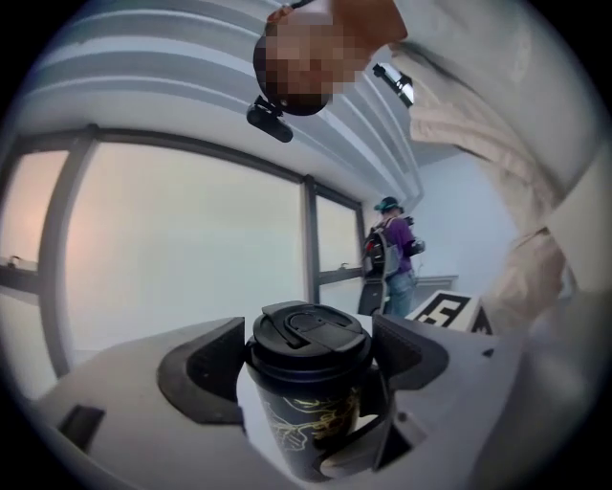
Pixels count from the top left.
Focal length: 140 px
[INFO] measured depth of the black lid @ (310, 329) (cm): 8.8
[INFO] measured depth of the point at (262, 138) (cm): 88.1
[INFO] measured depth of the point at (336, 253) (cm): 151.7
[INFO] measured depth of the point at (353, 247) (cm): 178.2
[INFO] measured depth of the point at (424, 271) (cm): 181.9
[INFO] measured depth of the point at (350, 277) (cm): 164.7
